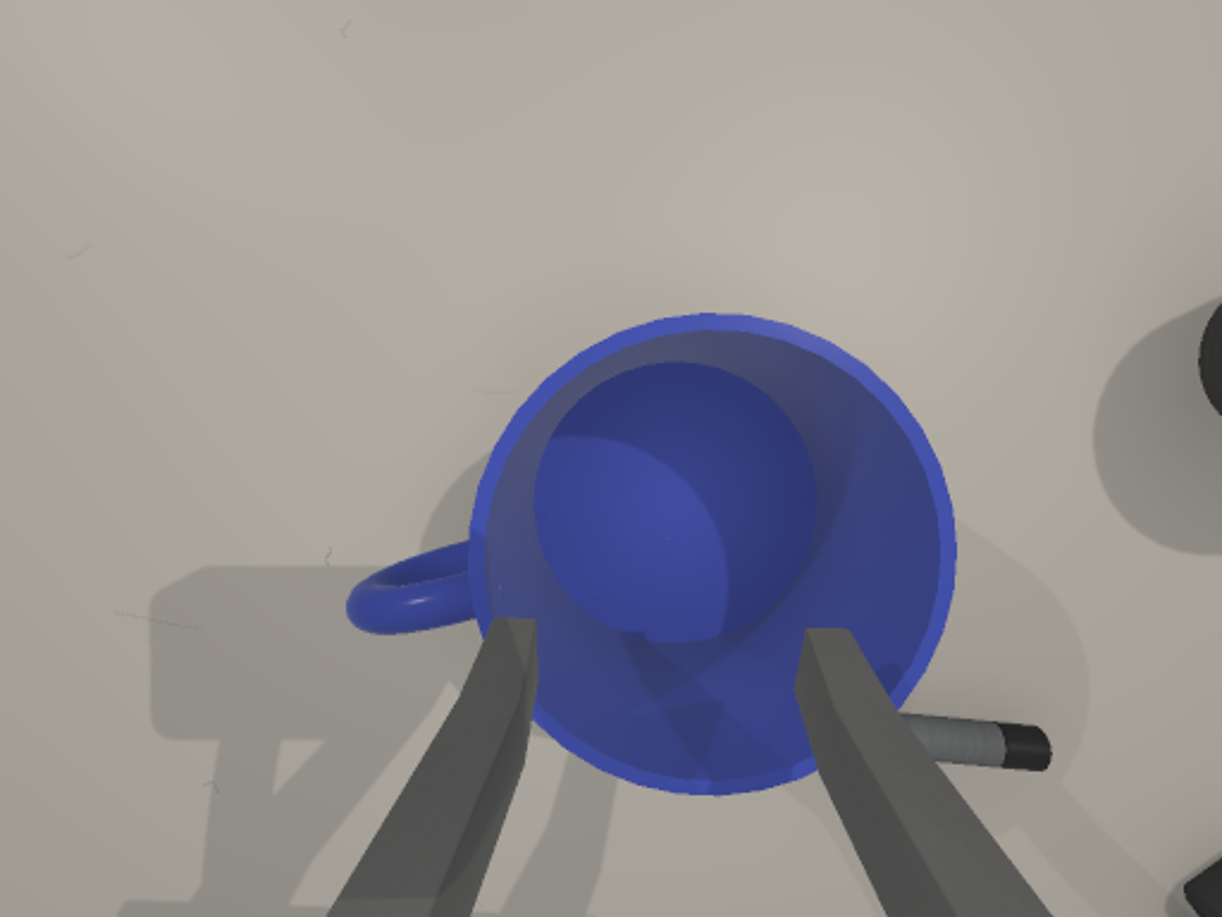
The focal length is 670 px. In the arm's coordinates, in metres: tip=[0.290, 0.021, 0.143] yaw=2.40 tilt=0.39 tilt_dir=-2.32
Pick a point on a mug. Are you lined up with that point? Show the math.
Mug: at (695, 548)
Where the gripper would land: (646, 556)
Error right in the image ≈ 0.014 m
Error up in the image ≈ 0.004 m
Image right, in the arm's axes = (cos(yaw), sin(yaw)) = (cos(2.40), sin(2.40)) = (-0.737, 0.675)
Image up, in the arm's axes = (-sin(yaw), cos(yaw)) = (-0.675, -0.737)
Move = error right · image right + error up · image up = 0.014 · (-0.737, 0.675) + 0.004 · (-0.675, -0.737) = (-0.013, 0.007) m
Target = tip + move = (0.290, 0.021) + (-0.013, 0.007) = (0.277, 0.028) m
Length of the move = √((-0.013)² + 0.007²) = 0.015 m
Lined up (within 0.02 m)? 0.015 < 0.02, so yes
